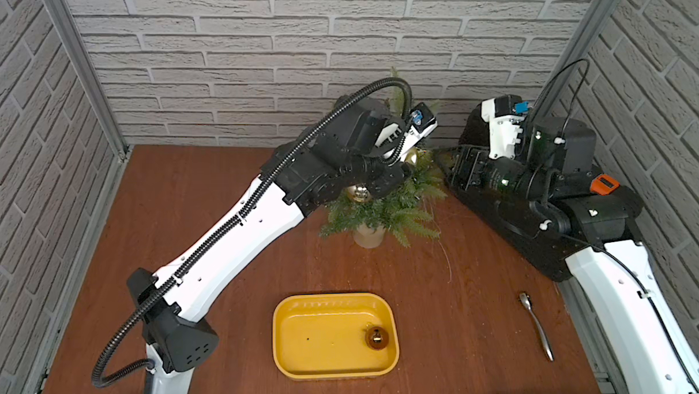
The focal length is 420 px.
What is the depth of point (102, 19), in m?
0.966
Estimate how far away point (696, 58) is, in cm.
70.8
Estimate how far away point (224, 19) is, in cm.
96.7
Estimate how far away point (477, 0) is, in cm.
93.4
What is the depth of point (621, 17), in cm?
88.0
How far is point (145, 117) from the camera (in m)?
1.186
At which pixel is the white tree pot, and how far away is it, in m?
(365, 238), 1.003 m
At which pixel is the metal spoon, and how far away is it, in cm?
(526, 298), 92.1 cm
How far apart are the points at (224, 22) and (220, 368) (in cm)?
76.1
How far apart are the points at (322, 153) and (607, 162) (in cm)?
75.2
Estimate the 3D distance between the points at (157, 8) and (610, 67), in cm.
100.9
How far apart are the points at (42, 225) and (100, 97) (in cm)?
38.0
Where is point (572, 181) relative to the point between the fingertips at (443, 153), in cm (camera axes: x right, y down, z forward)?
8.8, 5.2, -19.8
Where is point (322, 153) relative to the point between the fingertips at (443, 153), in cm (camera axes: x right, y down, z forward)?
-21.4, 1.7, -17.6
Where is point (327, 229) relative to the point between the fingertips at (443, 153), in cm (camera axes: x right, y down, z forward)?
-18.1, 14.8, 22.9
